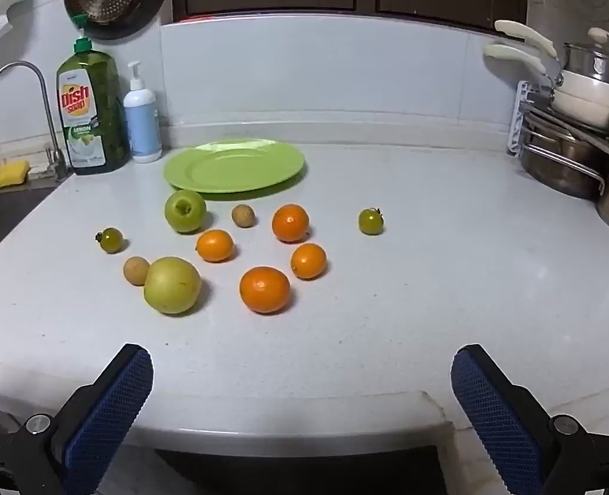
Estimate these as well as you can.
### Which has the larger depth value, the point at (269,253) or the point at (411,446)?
the point at (269,253)

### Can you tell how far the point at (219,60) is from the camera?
~23.7 in

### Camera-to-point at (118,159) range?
~23.4 in

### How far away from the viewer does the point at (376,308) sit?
~12.4 in

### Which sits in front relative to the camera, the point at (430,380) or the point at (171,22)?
the point at (430,380)

